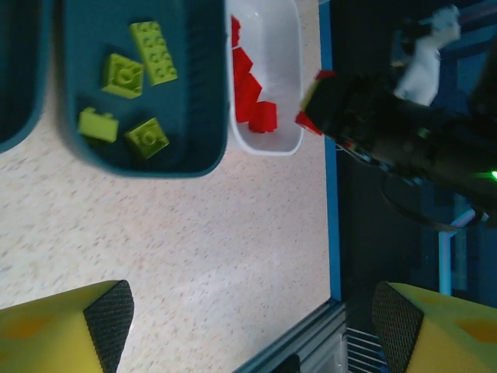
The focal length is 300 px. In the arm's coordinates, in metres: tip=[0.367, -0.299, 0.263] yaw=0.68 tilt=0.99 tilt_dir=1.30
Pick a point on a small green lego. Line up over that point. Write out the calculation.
Small green lego: pixel (123, 73)
Where the gripper would land: (24, 234)
Gap right in the picture ≈ 0.070 m
Gap up in the picture ≈ 0.154 m
Picture right, in the arm's axes = (cos(yaw), sin(yaw)) = (cos(0.68), sin(0.68)) = (0.778, 0.629)
Picture up, in the arm's axes = (-sin(yaw), cos(yaw)) = (-0.629, 0.778)
Move = gap right · picture right + gap up · picture up = 0.070 · (0.778, 0.629) + 0.154 · (-0.629, 0.778) = (-0.042, 0.164) m
Target = tip + move = (0.367, -0.299) + (-0.042, 0.164) = (0.325, -0.135) m
Distance to move = √((-0.042)² + 0.164²) = 0.169 m
Lined up before the move (within 0.02 m)? 0.169 ≥ 0.02, so no
